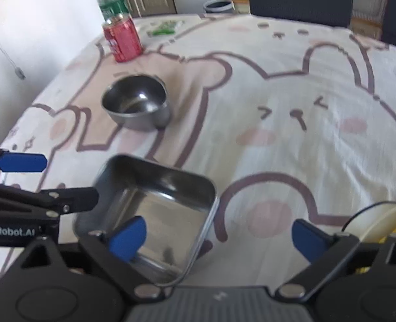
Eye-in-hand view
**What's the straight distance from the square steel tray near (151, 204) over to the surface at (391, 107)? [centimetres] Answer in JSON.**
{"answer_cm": 37.0}

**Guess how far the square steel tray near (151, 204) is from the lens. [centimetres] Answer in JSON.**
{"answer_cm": 27.6}

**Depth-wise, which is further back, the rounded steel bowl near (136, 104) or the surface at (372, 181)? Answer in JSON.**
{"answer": "rounded steel bowl near (136, 104)"}

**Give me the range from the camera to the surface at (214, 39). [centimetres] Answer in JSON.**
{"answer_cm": 44.9}

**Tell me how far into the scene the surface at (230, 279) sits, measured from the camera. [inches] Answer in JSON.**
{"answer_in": 8.4}

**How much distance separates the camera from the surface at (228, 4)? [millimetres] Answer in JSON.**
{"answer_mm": 1731}

